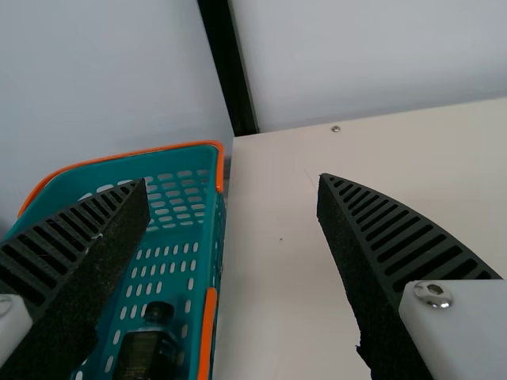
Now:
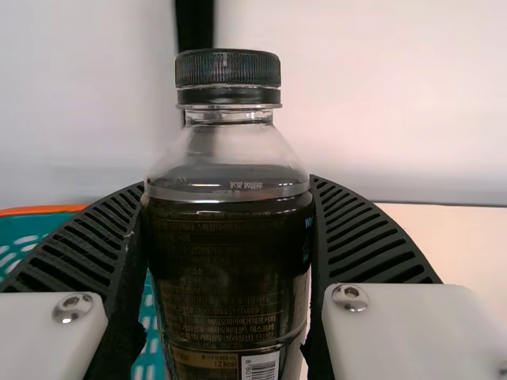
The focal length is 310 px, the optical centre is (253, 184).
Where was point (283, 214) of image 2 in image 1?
moved
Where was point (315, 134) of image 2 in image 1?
[340, 52]
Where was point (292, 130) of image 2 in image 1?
[316, 53]
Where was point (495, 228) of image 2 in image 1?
out of view
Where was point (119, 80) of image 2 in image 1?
[155, 39]
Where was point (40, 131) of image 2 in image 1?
[105, 107]
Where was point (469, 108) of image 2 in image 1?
out of view
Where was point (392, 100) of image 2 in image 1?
out of view
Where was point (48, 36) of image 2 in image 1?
[97, 12]
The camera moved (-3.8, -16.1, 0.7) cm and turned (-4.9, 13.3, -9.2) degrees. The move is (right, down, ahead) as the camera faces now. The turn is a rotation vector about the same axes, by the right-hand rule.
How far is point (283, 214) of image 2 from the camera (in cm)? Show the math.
Same point in image 1: it moved, so can't triangulate
Estimated depth ≈ 9.5 cm
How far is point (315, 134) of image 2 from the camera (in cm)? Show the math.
Same point in image 1: (340, 52)
Lens distortion: small
With the camera's turn undone = (340, 52) rotated by (4.9, -13.3, 9.2) degrees = (290, 36)
Parallax in y = 36 − 134 = -98 px
Pixels from centre = 36 − 184 = -148 px
Depth = (focal length × move down − pixels from centre × move ahead) ÷ parallax = (310 × (-16.1) − (-148) × 0.7) ÷ (-98) = (-4991 − (-103.6)) ÷ (-98) = -4887.4 ÷ (-98) = 49.9 cm
